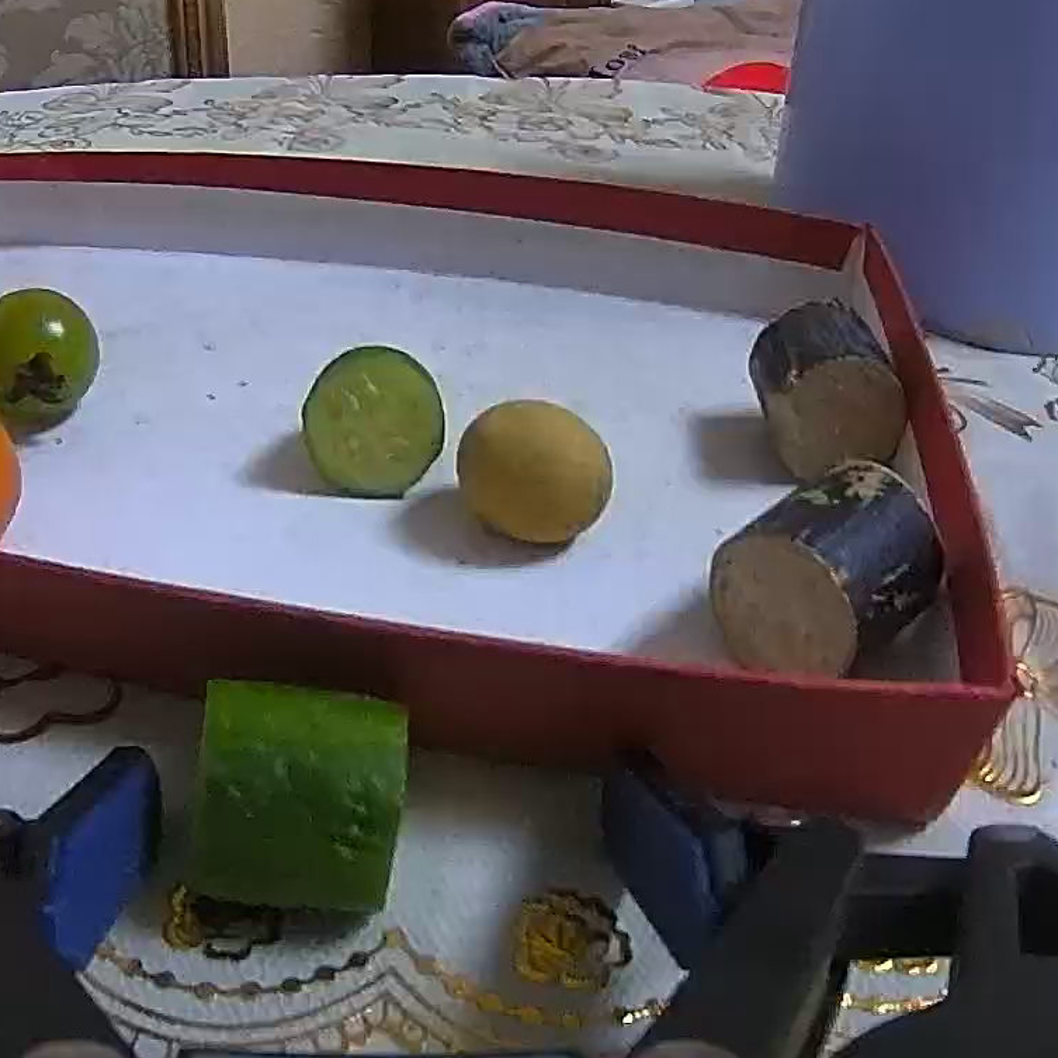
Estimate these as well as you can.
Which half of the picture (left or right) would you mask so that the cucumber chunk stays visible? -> right
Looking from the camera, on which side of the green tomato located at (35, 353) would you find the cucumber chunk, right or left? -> right
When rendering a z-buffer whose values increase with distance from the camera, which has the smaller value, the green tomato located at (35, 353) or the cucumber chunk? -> the cucumber chunk
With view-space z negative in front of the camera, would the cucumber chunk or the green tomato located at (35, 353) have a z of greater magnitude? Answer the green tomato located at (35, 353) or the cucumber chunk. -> the green tomato
